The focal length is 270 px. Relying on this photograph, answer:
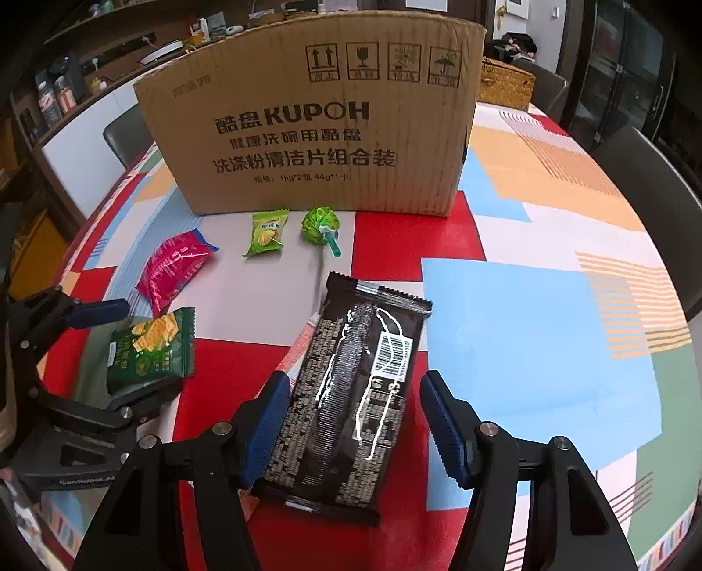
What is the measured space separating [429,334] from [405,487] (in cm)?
8.7

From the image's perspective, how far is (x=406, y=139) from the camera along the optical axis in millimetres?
141

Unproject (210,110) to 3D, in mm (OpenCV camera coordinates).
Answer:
(-94, -125, 124)

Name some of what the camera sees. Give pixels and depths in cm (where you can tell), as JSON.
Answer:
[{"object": "wicker basket", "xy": [504, 84]}, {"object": "colourful patchwork cloth", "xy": [526, 308], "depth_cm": 15.7}, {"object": "black snack packet", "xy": [355, 395], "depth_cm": 11.9}]

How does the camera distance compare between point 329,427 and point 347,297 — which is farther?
point 347,297

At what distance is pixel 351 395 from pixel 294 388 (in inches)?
1.05

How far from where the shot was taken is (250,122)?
13.6cm

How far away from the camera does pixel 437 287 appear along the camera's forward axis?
168mm

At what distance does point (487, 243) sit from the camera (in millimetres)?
186

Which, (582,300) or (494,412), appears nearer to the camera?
(494,412)

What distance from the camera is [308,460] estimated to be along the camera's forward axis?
10.5 centimetres

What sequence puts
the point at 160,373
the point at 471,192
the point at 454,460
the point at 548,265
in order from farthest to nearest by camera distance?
the point at 471,192, the point at 548,265, the point at 160,373, the point at 454,460

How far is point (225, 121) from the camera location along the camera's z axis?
0.13 metres

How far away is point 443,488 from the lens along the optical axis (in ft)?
0.35

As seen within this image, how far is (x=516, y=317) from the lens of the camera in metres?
0.15

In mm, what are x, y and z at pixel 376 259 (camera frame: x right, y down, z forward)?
(14, -29, 182)

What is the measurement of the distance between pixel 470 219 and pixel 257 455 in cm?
21.3

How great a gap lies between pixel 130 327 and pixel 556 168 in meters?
0.49
